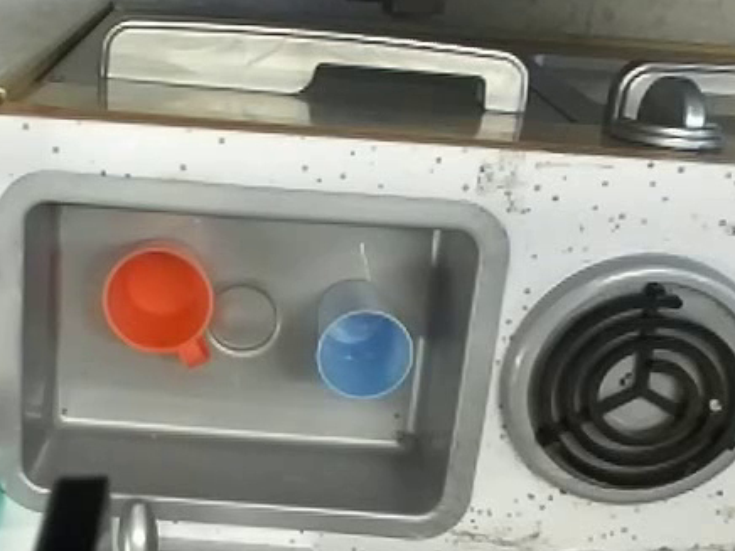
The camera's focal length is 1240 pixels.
Which direction, left or right, must x grow across the image so that the red-orange mug gets a smaller x than the blue cup?
right

If this image were projected onto a see-through screen, is the red-orange mug on the right or left for viewers behind the screen?
right

